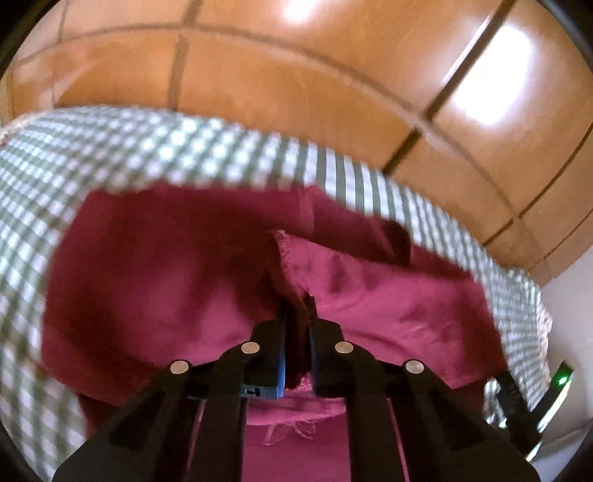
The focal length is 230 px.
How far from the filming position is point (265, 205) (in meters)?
0.21

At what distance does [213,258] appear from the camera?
0.521 ft

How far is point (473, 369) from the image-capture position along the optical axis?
0.620 feet

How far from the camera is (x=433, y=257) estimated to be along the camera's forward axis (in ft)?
0.90

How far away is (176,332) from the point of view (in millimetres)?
122

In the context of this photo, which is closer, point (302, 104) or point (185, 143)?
point (185, 143)

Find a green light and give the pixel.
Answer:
[562, 379]

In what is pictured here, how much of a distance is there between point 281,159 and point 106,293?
0.823 feet

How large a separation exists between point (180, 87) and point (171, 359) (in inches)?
13.80

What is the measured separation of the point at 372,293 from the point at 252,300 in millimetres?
95

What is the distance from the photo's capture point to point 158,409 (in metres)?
0.05

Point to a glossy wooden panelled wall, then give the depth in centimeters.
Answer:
(297, 93), 26.5 centimeters

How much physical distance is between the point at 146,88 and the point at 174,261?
1.045ft

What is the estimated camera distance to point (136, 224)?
5.79 inches

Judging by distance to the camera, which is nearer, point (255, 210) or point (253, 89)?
point (255, 210)

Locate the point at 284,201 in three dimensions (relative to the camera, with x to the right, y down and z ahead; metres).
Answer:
(-0.012, -0.046, 0.215)

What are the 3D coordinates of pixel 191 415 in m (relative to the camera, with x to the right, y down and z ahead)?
(-0.035, 0.055, 0.056)

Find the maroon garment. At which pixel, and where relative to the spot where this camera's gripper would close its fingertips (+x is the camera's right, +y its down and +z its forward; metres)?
[178,282], offset (-0.078, -0.013, 0.007)

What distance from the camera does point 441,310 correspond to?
8.31 inches

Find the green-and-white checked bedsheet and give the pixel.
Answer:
(148, 156)

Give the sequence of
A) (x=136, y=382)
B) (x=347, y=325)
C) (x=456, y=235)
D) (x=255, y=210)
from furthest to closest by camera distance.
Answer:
(x=456, y=235), (x=255, y=210), (x=347, y=325), (x=136, y=382)
